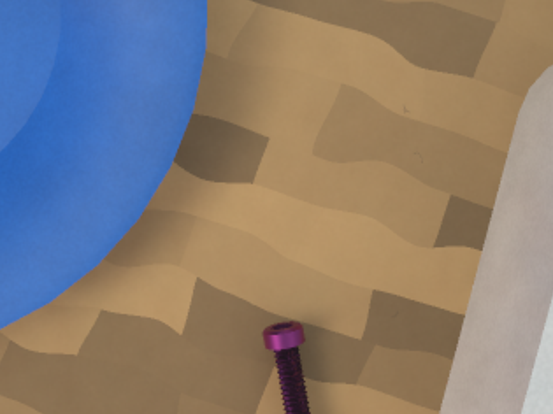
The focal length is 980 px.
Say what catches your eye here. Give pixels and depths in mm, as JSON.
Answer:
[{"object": "bolt", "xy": [297, 407], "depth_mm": 221}]

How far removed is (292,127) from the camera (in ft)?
0.726

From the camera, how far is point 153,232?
0.223m

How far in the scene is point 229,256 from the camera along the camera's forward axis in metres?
0.224

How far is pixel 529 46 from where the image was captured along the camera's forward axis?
0.726 feet

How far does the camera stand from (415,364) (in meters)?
0.228

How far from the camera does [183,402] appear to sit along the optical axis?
0.227 meters

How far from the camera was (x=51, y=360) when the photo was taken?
22.5 centimetres

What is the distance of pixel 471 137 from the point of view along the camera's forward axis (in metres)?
0.223
